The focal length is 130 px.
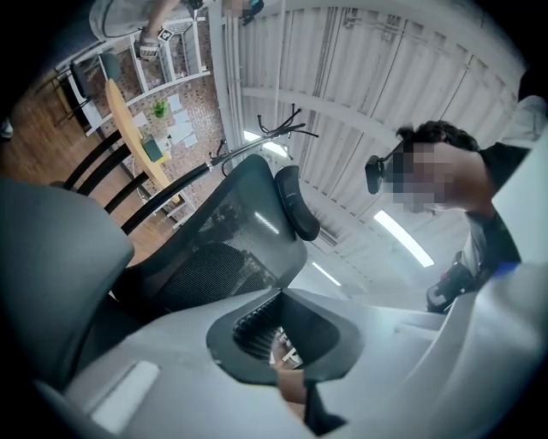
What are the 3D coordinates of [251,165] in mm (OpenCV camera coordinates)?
(-75, -159, 350)

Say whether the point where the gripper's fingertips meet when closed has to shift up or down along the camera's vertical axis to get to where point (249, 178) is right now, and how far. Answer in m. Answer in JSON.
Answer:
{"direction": "up", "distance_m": 0.173}

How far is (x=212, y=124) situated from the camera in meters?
2.333

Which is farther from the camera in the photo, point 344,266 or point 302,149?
point 344,266

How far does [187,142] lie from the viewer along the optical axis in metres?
2.208

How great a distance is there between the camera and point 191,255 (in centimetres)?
23.3

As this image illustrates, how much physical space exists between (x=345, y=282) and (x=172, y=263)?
172.78 inches

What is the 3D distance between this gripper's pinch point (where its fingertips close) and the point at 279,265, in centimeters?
38.3

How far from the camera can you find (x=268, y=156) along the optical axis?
267.9 cm

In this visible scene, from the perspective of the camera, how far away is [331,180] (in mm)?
2264

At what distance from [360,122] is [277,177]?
62.74 inches

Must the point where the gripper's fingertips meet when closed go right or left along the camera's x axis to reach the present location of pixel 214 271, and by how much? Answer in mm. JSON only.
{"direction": "left", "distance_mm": 156}

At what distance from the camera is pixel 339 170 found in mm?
2015

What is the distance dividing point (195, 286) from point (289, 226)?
15.46 inches

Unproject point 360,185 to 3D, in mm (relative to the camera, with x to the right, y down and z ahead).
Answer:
(1379, -598, 1911)

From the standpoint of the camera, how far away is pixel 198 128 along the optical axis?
215.8cm

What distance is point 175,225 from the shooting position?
2.567 metres

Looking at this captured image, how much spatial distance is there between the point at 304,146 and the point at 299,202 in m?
2.138

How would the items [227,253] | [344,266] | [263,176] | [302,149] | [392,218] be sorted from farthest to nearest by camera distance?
1. [344,266]
2. [302,149]
3. [392,218]
4. [263,176]
5. [227,253]

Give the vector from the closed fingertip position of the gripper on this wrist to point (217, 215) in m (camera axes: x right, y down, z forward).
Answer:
(-0.144, -0.066, 0.169)

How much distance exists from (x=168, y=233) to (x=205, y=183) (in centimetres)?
166.5

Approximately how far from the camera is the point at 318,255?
378.6 cm

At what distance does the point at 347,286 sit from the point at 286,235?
4.226 m

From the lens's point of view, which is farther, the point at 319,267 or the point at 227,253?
the point at 319,267

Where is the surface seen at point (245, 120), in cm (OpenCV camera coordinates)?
(-74.4, -233.2, 249.7)

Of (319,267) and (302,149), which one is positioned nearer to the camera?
(302,149)

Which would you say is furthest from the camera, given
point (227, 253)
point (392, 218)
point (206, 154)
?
point (206, 154)
